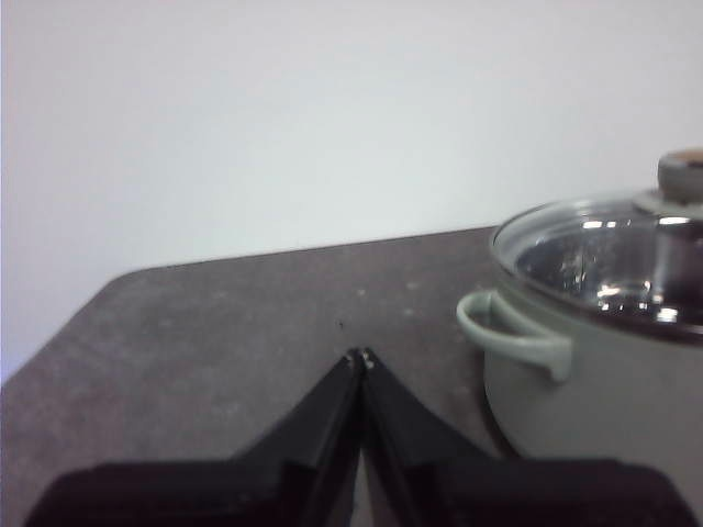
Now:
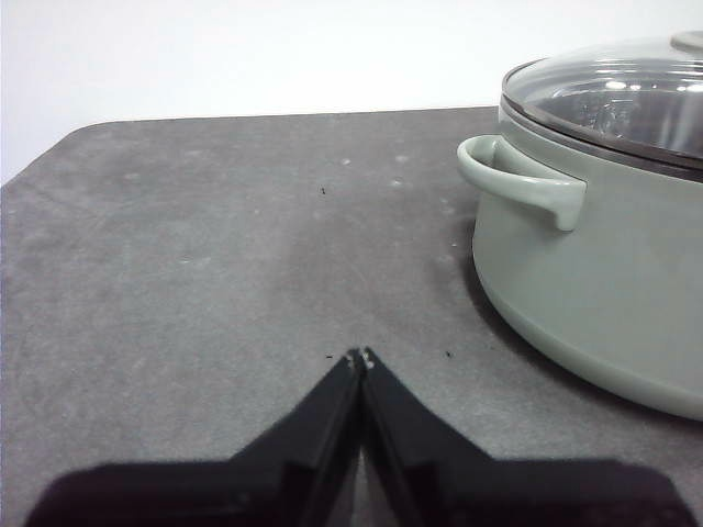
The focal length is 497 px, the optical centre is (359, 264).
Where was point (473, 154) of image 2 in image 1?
[471, 311]
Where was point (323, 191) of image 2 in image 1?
[341, 325]
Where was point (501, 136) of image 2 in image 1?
[495, 291]
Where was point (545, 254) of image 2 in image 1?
[547, 400]
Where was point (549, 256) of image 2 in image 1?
[551, 402]
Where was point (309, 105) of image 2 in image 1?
[324, 239]
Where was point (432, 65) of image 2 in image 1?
[433, 195]
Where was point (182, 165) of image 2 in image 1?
[211, 307]
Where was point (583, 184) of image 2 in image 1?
[570, 343]
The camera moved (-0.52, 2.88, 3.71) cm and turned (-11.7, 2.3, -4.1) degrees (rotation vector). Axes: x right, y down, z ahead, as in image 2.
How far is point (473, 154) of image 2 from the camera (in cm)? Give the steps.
Same point in image 1: (471, 311)
Lens distortion: small
With the camera's turn undone = (471, 311) rotated by (11.7, -2.3, 4.1) degrees = (450, 216)
Shift in y = 216 - 154 = 62 px
Pixels from centre = 216 - 264 = -48 px
Depth = (focal length · move down - pixels from centre · move ahead) / shift = (497 · 2.88 - (-48) · 3.71) / 62 = (1431.36 - (-178.08)) / 62 = 1609.44 / 62 = 26.0 cm
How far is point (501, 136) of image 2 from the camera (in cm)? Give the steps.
Same point in image 1: (495, 291)
Lens distortion: small
With the camera's turn undone = (495, 291) rotated by (11.7, -2.3, 4.1) degrees = (476, 198)
Shift in y = 198 - 136 = 62 px
Pixels from centre = 198 - 264 = -66 px
Depth = (focal length · move down - pixels from centre · move ahead) / shift = (497 · 2.88 - (-66) · 3.71) / 62 = (1431.36 - (-244.86)) / 62 = 1676.22 / 62 = 27.0 cm
